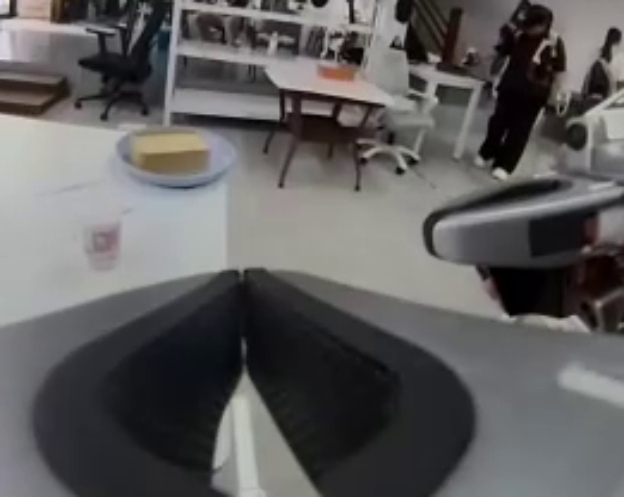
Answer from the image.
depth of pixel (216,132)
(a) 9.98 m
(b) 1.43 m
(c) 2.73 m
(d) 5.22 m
c

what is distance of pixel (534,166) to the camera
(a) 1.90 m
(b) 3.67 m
b

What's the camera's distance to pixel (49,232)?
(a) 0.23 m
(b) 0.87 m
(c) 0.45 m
c

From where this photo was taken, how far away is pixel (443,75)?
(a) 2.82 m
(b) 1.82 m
a

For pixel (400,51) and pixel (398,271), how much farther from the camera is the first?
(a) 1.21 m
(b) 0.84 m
b

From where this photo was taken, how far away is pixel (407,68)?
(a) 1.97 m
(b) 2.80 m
b

